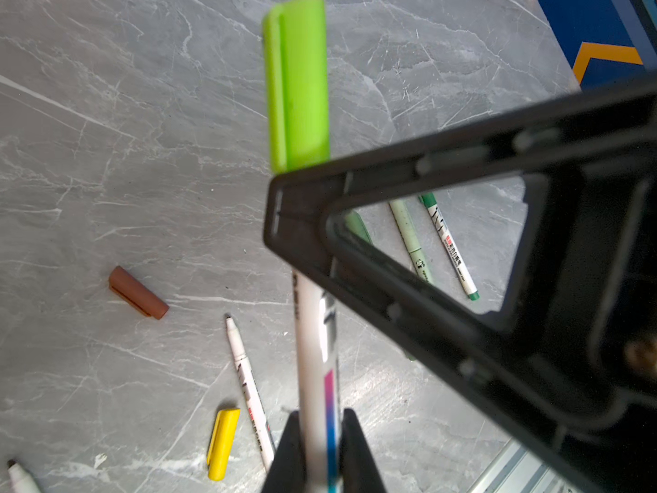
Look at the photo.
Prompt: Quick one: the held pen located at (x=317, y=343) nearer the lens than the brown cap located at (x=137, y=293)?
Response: Yes

